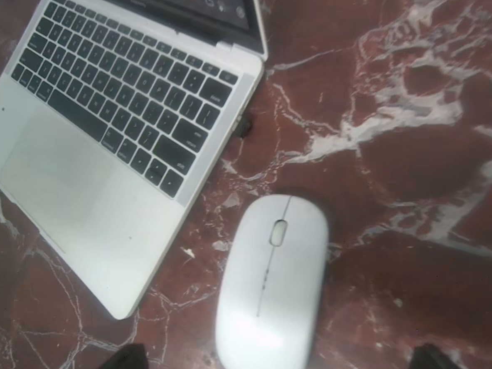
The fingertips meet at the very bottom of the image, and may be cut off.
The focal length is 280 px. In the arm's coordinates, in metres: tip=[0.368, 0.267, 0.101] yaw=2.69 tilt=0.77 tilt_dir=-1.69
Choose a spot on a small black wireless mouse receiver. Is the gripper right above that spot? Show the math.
Small black wireless mouse receiver: at (244, 124)
Spot straight below the gripper: (313, 326)
Gap right in the image ≈ -0.047 m
Gap up in the image ≈ 0.124 m
Image right, in the arm's axes = (cos(yaw), sin(yaw)) = (cos(2.69), sin(2.69)) = (-0.900, 0.436)
Image up, in the arm's axes = (-sin(yaw), cos(yaw)) = (-0.436, -0.900)
Move = gap right × image right + gap up × image up = -0.047 × (-0.900, 0.436) + 0.124 × (-0.436, -0.900) = (-0.012, -0.132) m
Target = tip + move = (0.368, 0.267) + (-0.012, -0.132) = (0.356, 0.135) m
Distance to move = √((-0.012)² + (-0.132)²) = 0.133 m
Lined up (within 0.02 m)? 0.133 ≥ 0.02, so no
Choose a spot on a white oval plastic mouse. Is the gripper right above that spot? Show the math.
White oval plastic mouse: at (273, 293)
Spot straight below the gripper: (313, 326)
Gap right in the image ≈ -0.021 m
Gap up in the image ≈ 0.016 m
Image right, in the arm's axes = (cos(yaw), sin(yaw)) = (cos(2.69), sin(2.69)) = (-0.900, 0.436)
Image up, in the arm's axes = (-sin(yaw), cos(yaw)) = (-0.436, -0.900)
Move = gap right × image right + gap up × image up = -0.021 × (-0.900, 0.436) + 0.016 × (-0.436, -0.900) = (0.012, -0.024) m
Target = tip + move = (0.368, 0.267) + (0.012, -0.024) = (0.380, 0.243) m
Distance to move = √(0.012² + (-0.024)²) = 0.027 m
Lined up (within 0.02 m)? 0.027 ≥ 0.02, so no
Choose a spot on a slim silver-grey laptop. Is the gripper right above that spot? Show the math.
Slim silver-grey laptop: at (69, 177)
Spot straight below the gripper: (313, 326)
Gap right in the image ≈ -0.223 m
Gap up in the image ≈ 0.105 m
Image right, in the arm's axes = (cos(yaw), sin(yaw)) = (cos(2.69), sin(2.69)) = (-0.900, 0.436)
Image up, in the arm's axes = (-sin(yaw), cos(yaw)) = (-0.436, -0.900)
Move = gap right × image right + gap up × image up = -0.223 × (-0.900, 0.436) + 0.105 × (-0.436, -0.900) = (0.155, -0.192) m
Target = tip + move = (0.368, 0.267) + (0.155, -0.192) = (0.523, 0.075) m
Distance to move = √(0.155² + (-0.192)²) = 0.247 m
Lined up (within 0.02 m)? 0.247 ≥ 0.02, so no
